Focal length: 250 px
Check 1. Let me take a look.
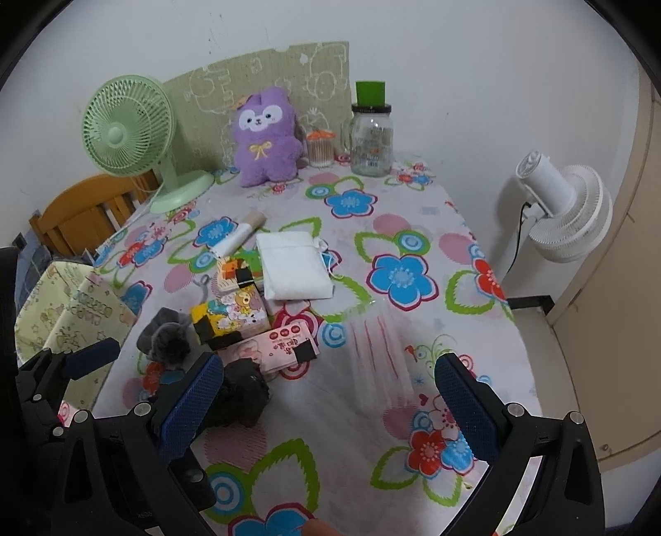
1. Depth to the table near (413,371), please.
about 21 cm
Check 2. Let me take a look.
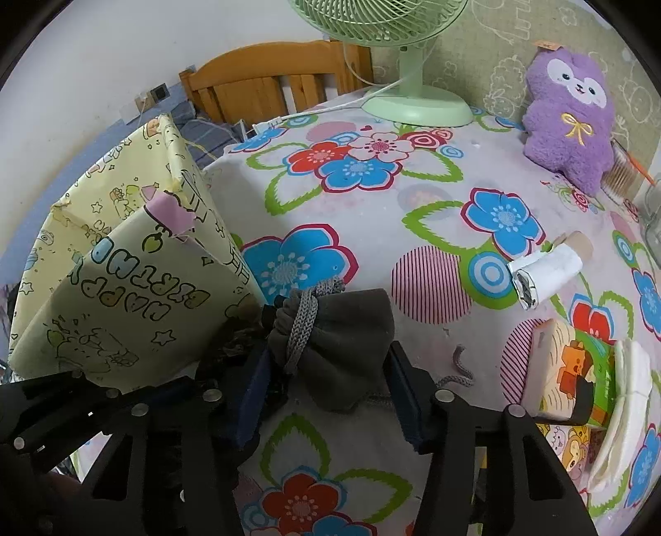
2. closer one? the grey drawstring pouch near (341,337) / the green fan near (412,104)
the grey drawstring pouch
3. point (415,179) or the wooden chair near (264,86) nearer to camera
point (415,179)
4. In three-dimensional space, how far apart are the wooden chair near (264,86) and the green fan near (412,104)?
about 53 cm
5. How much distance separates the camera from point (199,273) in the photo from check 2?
about 10 cm
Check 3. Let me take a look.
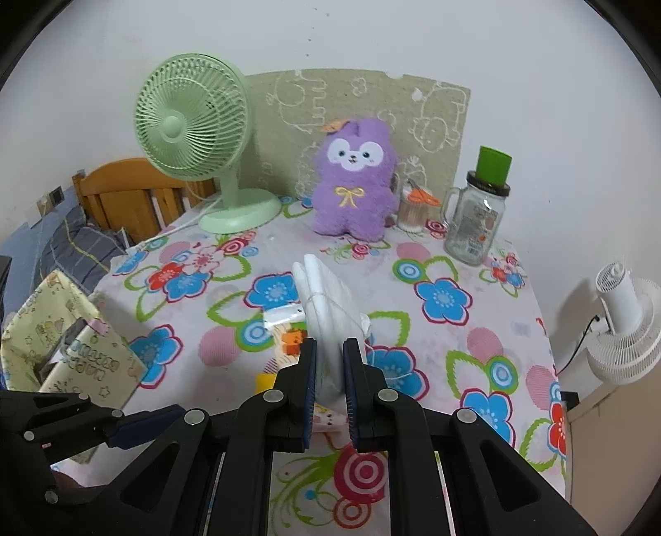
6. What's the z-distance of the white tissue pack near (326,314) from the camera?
about 12 cm
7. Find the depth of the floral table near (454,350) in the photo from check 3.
about 25 cm
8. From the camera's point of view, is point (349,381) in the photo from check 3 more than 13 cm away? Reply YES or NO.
NO
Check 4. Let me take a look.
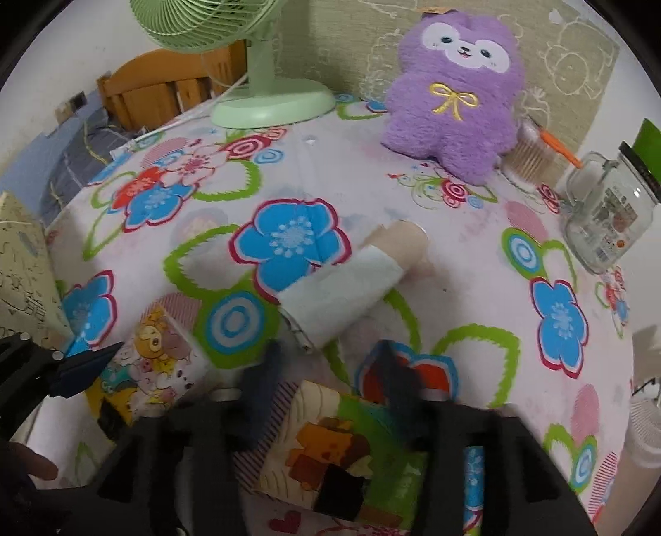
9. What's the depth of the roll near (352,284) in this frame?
about 13 cm
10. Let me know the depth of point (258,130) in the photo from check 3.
about 47 cm
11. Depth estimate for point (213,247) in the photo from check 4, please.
about 16 cm
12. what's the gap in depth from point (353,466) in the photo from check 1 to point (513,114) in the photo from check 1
about 26 cm
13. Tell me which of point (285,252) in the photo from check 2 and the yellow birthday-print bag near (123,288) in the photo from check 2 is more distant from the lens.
point (285,252) in the photo from check 2
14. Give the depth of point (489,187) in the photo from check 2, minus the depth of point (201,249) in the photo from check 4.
3 cm
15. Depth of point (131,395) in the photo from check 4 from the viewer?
about 8 cm
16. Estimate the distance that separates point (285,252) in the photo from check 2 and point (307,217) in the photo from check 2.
about 4 cm
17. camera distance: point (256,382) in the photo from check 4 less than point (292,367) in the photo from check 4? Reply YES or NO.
YES
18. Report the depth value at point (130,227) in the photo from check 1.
about 44 cm
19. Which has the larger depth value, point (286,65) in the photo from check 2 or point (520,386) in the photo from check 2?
point (286,65) in the photo from check 2
